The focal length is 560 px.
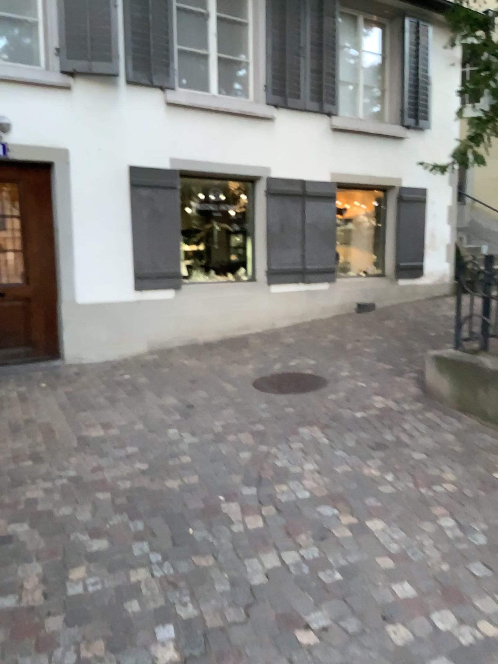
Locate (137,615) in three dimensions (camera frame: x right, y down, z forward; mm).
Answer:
(-437, 1148, 2213)

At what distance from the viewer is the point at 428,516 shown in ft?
9.90

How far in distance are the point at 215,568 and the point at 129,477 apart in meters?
1.10

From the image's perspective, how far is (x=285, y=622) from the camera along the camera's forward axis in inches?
86.2

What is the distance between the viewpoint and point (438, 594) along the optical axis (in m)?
2.38

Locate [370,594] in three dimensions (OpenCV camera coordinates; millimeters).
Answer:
(521, 1141, 2369)

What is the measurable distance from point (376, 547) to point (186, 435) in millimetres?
1805

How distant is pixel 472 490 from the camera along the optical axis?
3.31m

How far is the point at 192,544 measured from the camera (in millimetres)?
2725

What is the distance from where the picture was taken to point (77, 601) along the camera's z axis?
228cm

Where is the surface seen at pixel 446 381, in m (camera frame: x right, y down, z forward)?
(1.62, 0.46, 4.58)

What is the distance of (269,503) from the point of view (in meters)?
3.14

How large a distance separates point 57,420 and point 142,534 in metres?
2.05

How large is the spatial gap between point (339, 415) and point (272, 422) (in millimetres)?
576

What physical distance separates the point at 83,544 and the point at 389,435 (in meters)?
2.32

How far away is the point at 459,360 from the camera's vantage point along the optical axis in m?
4.47

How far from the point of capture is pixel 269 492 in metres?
3.27
